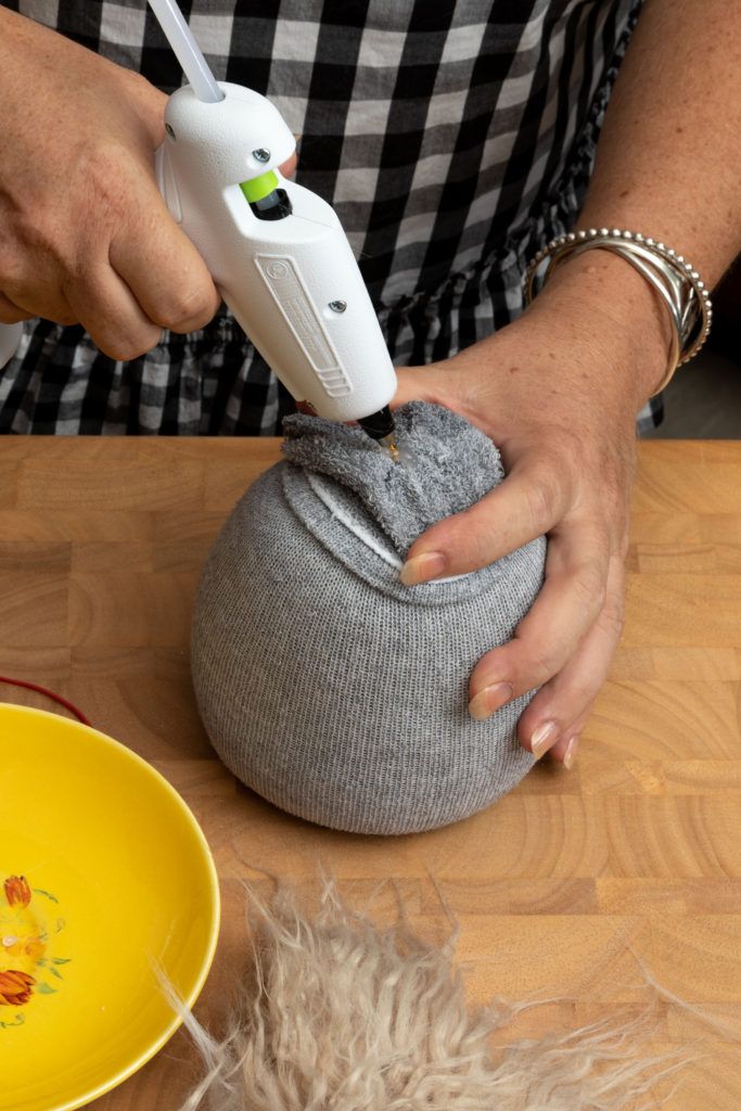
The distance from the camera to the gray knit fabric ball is 59.6 cm.
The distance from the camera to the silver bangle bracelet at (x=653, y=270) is 69.9 cm.
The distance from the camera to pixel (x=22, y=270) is 57.6 cm.
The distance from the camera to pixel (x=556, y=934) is 61.9 cm.
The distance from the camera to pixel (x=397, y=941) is 60.9 cm.
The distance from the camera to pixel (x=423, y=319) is 81.7 cm.
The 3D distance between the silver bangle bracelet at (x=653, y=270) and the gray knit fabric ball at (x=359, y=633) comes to 19.9 cm.
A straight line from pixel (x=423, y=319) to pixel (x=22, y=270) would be 27.4 cm long.
